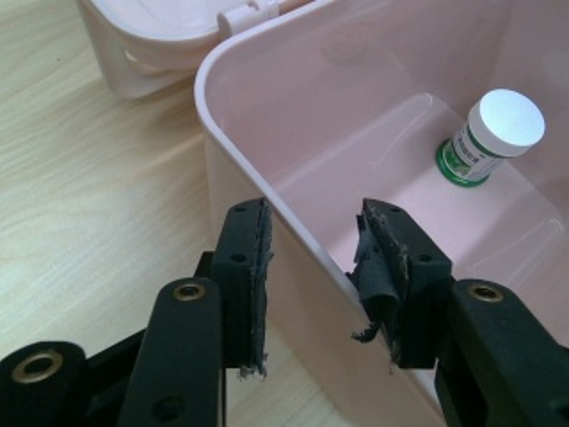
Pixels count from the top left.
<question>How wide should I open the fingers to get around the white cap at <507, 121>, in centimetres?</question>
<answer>3.9 centimetres</answer>
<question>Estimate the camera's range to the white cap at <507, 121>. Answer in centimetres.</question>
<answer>21.9 centimetres</answer>
